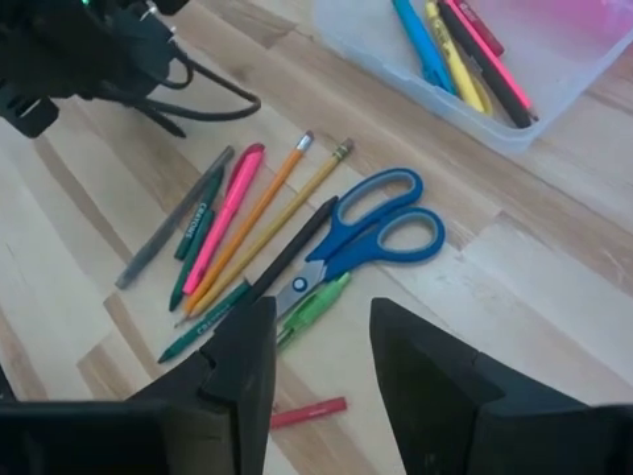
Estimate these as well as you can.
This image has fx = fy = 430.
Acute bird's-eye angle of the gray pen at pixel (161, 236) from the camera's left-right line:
53 deg
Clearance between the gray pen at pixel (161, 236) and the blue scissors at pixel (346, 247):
11 cm
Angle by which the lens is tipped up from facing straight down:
25 deg
